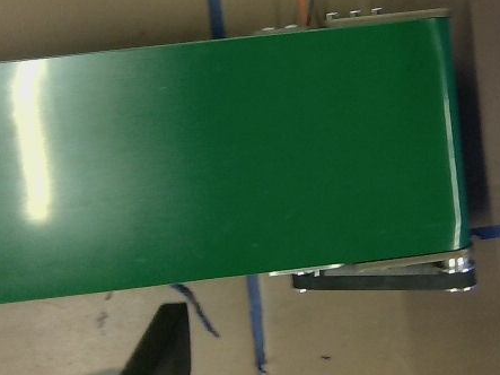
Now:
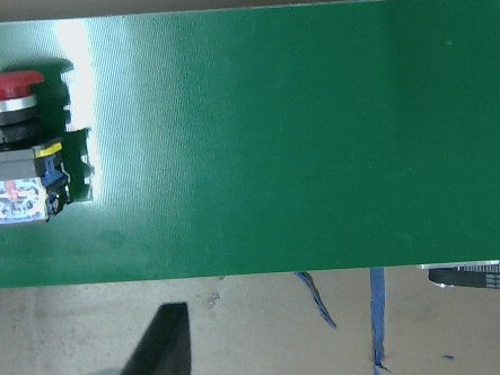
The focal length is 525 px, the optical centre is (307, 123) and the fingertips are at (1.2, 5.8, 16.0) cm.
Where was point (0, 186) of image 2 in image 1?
out of view
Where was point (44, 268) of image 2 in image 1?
out of view
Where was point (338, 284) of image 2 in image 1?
[218, 295]
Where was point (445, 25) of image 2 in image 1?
[269, 60]
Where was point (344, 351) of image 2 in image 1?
[230, 359]
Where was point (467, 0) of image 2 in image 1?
[287, 38]
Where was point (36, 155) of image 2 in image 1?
out of view
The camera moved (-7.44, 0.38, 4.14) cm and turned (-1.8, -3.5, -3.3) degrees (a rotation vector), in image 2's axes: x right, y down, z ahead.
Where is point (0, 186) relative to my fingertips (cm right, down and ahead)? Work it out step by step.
In image 1: out of view, so can't triangulate
Estimated depth ≈ 27.4 cm
Right of the camera = (x - centre x) × depth / focal length = (0 - 307) × 27.4 / 525 = -16.0 cm
Down from the camera = (y - centre y) × depth / focal length = (186 - 123) × 27.4 / 525 = 3.3 cm
Offset = (right, down, depth) - fingertips = (-16.0, 3.3, 27.4) - (1.2, 5.8, 16.0) = (-17.2, -2.5, 11.4) cm
Between the fingers? no
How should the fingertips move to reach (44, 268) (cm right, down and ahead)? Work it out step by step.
In image 1: out of view, so can't triangulate
Estimated depth ≈ 30.0 cm
Right of the camera = (x - centre x) × depth / focal length = (44 - 307) × 30.0 / 525 = -15.0 cm
Down from the camera = (y - centre y) × depth / focal length = (268 - 123) × 30.0 / 525 = 8.3 cm
Offset = (right, down, depth) - fingertips = (-15.0, 8.3, 30.0) - (1.2, 5.8, 16.0) = (-16.2, 2.5, 14.0) cm
Between the fingers? no
